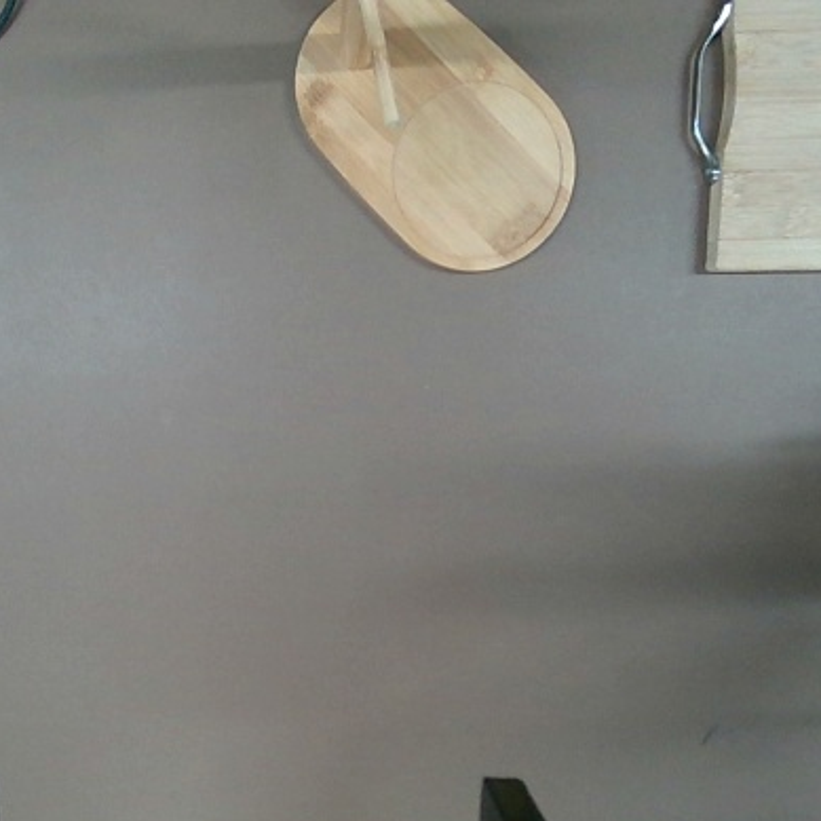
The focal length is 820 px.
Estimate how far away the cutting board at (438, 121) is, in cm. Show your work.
Physical size ≈ 13.7 cm
Edges: (361, 198), (505, 55)
Apparent size = √((505 − 361)² + (198 − 55)²) = 203 px
Depth = focal length × physical size / apparent size = 820 × 13.7 / 203 = 55.3 cm
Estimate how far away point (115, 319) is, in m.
0.61
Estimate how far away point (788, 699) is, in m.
0.64
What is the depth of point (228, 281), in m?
0.60
